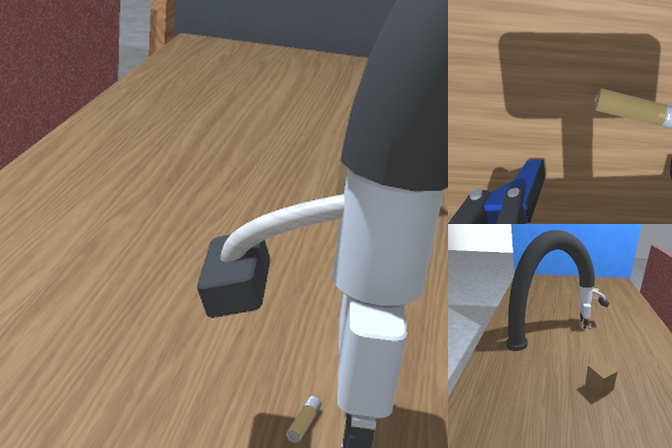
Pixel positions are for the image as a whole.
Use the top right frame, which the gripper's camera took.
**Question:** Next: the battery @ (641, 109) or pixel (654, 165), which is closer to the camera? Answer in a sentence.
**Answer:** Depth-wise, of the battery @ (641, 109) and pixel (654, 165), the nearer is the battery @ (641, 109).

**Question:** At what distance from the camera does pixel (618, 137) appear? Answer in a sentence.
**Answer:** The z-distance from the camera to pixel (618, 137) is 4.9 inches.

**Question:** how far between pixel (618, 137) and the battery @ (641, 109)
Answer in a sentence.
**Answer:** The distance of pixel (618, 137) from the battery @ (641, 109) is about 1.0 inches.

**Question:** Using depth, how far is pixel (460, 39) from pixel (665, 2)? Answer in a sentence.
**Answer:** The 3D distance between pixel (460, 39) and pixel (665, 2) comes to 3.5 inches.

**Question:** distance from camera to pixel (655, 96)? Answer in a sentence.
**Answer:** The distance between the camera and pixel (655, 96) comes out to 4.4 inches.

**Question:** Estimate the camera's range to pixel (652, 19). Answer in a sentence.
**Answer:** Along the camera's viewing axis, pixel (652, 19) is 3.9 inches out.

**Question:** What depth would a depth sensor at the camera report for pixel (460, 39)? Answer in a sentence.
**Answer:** The camera sees pixel (460, 39) at a depth of 4.5 inches.

